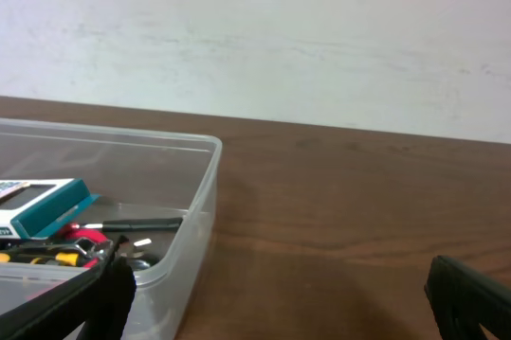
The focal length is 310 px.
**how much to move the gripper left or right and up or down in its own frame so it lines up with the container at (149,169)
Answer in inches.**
Left 5.8in and down 2.8in.

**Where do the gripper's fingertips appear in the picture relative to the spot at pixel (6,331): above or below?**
Above.

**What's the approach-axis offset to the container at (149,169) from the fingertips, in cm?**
24.2cm.

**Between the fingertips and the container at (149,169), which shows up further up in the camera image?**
The container at (149,169).

